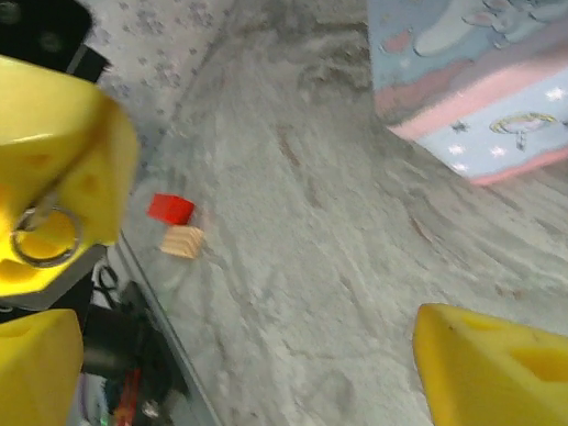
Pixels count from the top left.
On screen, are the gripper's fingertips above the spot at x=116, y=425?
yes
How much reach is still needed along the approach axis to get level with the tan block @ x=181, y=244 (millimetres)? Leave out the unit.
300
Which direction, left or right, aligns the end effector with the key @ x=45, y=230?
left
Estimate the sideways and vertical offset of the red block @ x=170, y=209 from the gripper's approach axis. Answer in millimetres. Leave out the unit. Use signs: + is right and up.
(-80, -174)
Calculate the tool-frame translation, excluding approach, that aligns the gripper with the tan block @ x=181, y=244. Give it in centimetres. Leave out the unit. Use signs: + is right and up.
(-6.4, -19.1)
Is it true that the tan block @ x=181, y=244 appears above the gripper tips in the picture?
yes
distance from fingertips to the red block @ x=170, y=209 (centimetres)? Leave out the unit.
39.0
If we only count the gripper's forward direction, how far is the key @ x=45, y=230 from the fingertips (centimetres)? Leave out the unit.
1.7
